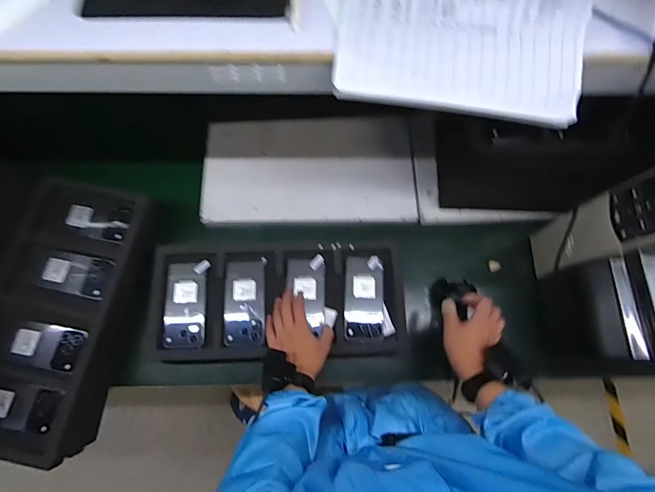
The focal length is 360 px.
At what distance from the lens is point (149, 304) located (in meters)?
0.658

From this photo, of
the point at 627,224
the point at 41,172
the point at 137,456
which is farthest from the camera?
the point at 137,456

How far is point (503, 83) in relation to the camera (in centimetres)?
41.7

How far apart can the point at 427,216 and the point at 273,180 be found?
335 millimetres

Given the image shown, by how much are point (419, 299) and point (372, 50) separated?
0.484 metres

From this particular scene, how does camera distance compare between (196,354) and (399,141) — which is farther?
(399,141)

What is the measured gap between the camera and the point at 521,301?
72.9 cm

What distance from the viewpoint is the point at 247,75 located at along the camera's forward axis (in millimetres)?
443

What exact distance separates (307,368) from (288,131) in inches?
19.97

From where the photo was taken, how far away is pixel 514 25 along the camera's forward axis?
42.6 cm

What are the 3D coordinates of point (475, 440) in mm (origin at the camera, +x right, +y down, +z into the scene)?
(161, 211, 392)

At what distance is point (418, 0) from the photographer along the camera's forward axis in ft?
1.420

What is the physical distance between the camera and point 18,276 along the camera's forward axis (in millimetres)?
625

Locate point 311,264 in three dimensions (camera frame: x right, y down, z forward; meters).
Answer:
(-0.032, 0.036, 0.692)

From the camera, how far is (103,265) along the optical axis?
63.9 centimetres

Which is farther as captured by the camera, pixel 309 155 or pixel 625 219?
pixel 309 155

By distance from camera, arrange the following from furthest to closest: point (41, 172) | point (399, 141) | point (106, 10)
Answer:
point (399, 141), point (41, 172), point (106, 10)

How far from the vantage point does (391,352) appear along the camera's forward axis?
689 millimetres

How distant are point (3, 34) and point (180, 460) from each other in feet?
4.395

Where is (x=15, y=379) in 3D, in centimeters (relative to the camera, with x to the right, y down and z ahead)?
(-52.3, 22.4, 60.3)

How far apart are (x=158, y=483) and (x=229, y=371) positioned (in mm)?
956

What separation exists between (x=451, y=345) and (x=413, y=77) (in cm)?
39.9

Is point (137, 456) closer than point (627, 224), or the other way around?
point (627, 224)
